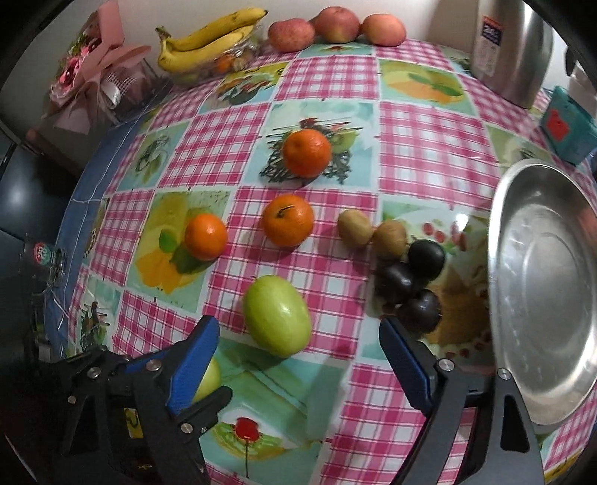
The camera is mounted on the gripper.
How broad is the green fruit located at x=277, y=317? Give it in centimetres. 3.7
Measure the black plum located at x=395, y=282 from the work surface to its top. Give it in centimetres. 2.0
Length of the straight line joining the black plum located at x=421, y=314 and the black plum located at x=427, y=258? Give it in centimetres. 3.4
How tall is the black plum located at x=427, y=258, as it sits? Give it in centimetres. 2.4
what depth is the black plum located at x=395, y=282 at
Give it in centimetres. 12.6
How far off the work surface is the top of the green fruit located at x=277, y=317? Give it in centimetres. 3.6
